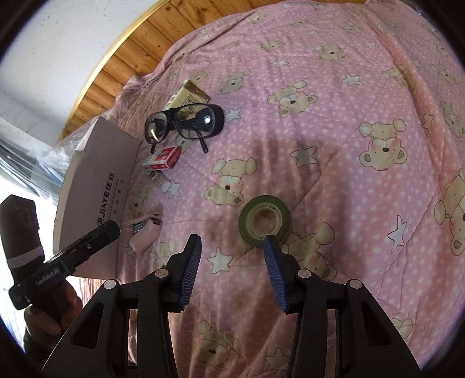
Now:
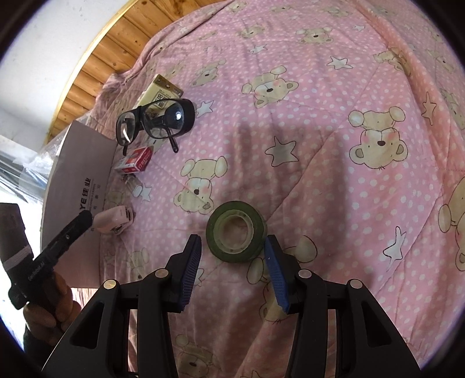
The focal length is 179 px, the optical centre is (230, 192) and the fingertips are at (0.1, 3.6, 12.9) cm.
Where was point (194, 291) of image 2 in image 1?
[222, 277]
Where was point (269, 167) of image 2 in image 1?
[294, 167]
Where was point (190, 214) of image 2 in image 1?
[221, 207]
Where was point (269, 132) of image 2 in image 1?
[293, 138]
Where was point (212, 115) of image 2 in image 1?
[241, 121]
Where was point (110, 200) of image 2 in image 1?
[135, 194]
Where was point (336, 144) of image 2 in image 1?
[349, 150]
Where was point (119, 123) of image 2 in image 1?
[148, 123]
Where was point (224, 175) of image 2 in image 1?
[253, 173]
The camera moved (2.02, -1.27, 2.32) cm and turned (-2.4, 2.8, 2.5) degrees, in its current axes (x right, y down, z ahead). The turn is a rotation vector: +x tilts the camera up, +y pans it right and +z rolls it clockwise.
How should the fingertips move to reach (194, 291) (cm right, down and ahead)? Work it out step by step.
In image 1: (222, 277)
Lens distortion: too large to triangulate
Depth ≈ 14.1 cm
Right of the camera ≈ -3.3 cm
Down from the camera ≈ 8.9 cm
Offset = (right, down, depth) - fingertips = (-3.3, 8.9, 14.1) - (0.1, 3.6, 12.9) = (-3.4, 5.3, 1.2) cm
Would closing now pinch that exact spot? no
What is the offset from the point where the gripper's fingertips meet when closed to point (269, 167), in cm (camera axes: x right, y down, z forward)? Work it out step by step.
In image 1: (294, 167)
Lens distortion: too large to triangulate
Depth ≈ 14.0 cm
Right of the camera ≈ 3.2 cm
Down from the camera ≈ -2.0 cm
Offset = (right, down, depth) - fingertips = (3.2, -2.0, 14.0) - (0.1, 3.6, 12.9) = (3.1, -5.6, 1.1) cm
Would closing now pinch that exact spot? no
